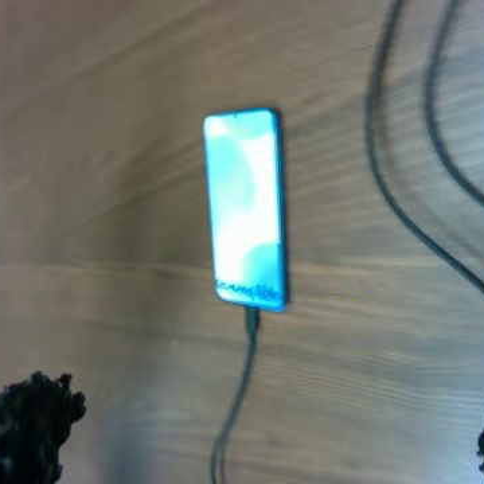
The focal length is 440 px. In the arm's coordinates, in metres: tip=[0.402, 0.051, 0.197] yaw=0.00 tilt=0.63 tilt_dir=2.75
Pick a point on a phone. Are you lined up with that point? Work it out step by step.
Phone: at (239, 132)
Spot straight below the gripper: (477, 242)
Error right in the image ≈ -0.179 m
Error up in the image ≈ 0.068 m
Image right, in the arm's axes = (cos(yaw), sin(yaw)) = (cos(0.00), sin(0.00)) = (1.000, 0.000)
Image up, in the arm's axes = (-sin(yaw), cos(yaw)) = (0.000, 1.000)
Move = error right × image right + error up × image up = -0.179 × (1.000, 0.000) + 0.068 × (0.000, 1.000) = (-0.179, 0.068) m
Goal = tip + move = (0.402, 0.051) + (-0.179, 0.068) = (0.223, 0.119) m
Distance to move = √((-0.179)² + 0.068²) = 0.191 m
Lined up (within 0.02 m)? 0.191 ≥ 0.02, so no
